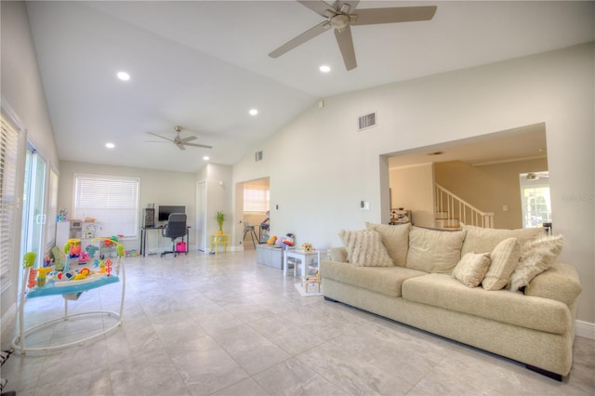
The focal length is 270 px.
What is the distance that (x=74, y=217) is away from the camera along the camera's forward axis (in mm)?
6625

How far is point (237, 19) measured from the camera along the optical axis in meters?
2.81

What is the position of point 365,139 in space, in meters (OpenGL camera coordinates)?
(1.09, 0.93, -4.29)

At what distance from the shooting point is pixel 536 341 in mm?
1883

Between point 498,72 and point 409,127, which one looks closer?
point 498,72

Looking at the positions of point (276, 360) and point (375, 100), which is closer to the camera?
point (276, 360)

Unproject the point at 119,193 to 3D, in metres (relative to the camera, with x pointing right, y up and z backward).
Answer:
(-4.79, 0.11, -7.24)

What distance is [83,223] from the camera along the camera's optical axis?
21.6 ft

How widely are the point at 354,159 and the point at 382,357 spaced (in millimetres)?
3020

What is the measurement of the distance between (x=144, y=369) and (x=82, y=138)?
5409mm

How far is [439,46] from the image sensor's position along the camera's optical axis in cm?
287

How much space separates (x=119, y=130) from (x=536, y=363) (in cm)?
666

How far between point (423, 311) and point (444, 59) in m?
2.76

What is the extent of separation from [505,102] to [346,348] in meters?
3.03

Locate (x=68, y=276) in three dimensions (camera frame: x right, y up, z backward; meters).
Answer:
(-2.10, -0.72, -2.47)

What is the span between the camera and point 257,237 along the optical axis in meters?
9.50

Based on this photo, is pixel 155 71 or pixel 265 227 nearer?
pixel 155 71

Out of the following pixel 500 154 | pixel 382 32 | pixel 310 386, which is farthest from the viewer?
pixel 500 154

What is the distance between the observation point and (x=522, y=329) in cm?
195

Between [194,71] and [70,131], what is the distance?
10.4 ft

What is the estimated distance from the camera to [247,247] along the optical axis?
8.68 meters

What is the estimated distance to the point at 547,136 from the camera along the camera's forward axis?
2688 mm

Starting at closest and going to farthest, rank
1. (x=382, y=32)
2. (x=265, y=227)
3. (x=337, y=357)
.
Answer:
(x=337, y=357)
(x=382, y=32)
(x=265, y=227)
